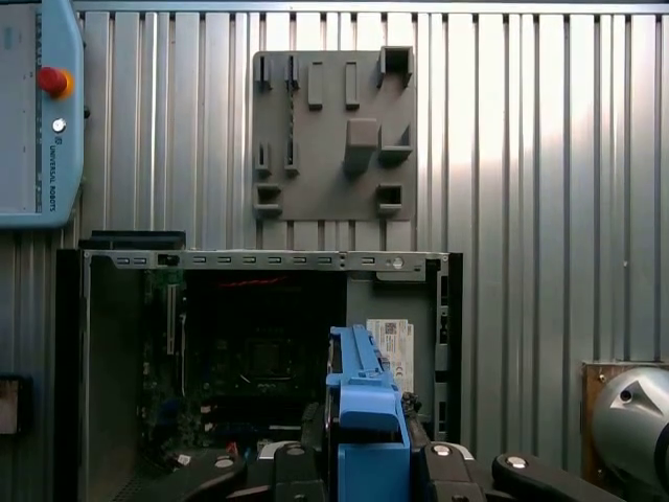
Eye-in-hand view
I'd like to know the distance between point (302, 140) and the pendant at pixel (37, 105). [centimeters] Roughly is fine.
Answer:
32
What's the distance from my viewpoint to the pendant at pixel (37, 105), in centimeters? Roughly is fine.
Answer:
50
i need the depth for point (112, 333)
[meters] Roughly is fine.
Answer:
0.42
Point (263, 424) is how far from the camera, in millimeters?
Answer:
501
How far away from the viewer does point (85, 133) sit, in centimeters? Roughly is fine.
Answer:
53
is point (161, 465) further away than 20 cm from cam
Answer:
yep
